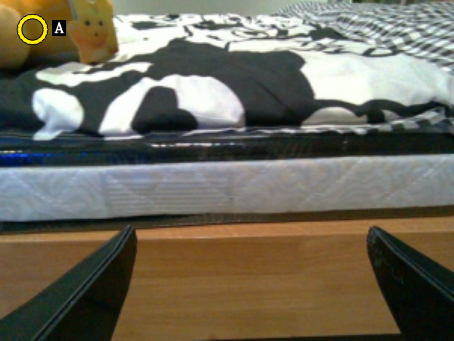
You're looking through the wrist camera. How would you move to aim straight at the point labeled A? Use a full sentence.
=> In the plane at right angles to the fingers, the tool must move to align with the point labeled A by 21.3 cm left and 5.3 cm up.
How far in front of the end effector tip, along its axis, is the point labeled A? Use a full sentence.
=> Measured along the approach axis, the fingertips are short of the point labeled A by 25.2 cm.
